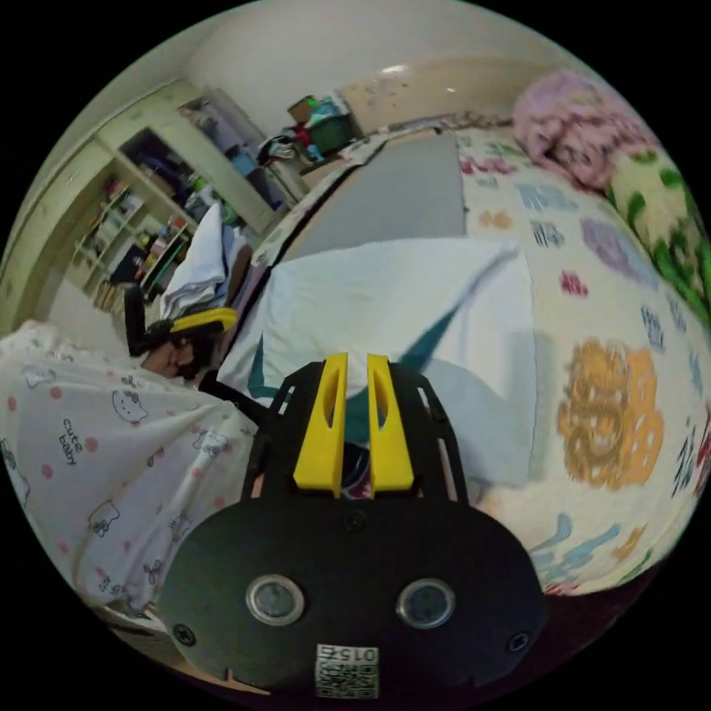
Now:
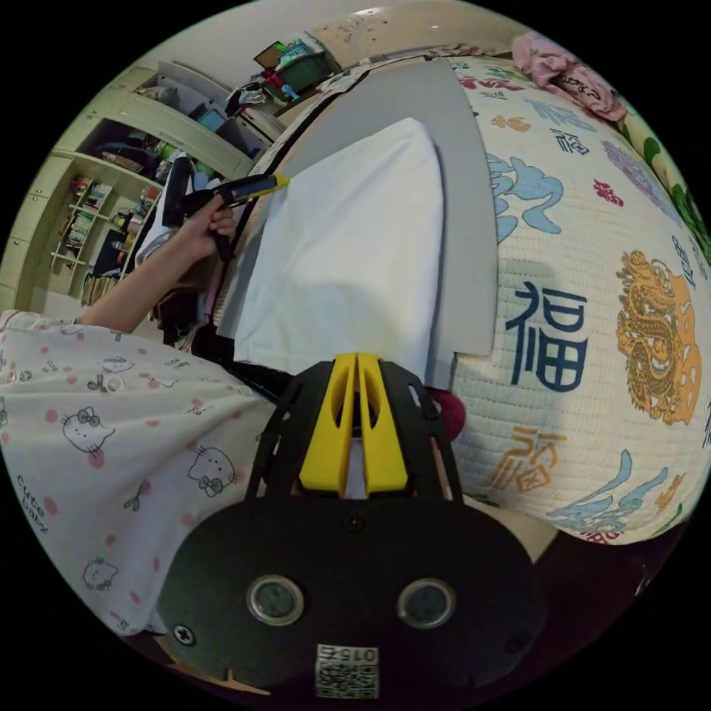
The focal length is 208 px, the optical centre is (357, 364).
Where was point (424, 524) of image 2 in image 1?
on the gripper
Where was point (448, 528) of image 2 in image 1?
on the gripper
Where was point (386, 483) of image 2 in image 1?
on the gripper
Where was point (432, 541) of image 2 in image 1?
on the gripper
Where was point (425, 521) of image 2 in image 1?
on the gripper
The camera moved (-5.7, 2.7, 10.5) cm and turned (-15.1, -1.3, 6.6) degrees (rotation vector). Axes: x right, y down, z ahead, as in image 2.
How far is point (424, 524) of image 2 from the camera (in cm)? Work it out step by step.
Match in image 1: it moves with the camera, so can't triangulate
Depth by eye: about 4.4 cm
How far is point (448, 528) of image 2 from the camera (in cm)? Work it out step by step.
Match in image 1: it moves with the camera, so can't triangulate
Depth by eye: about 4.2 cm
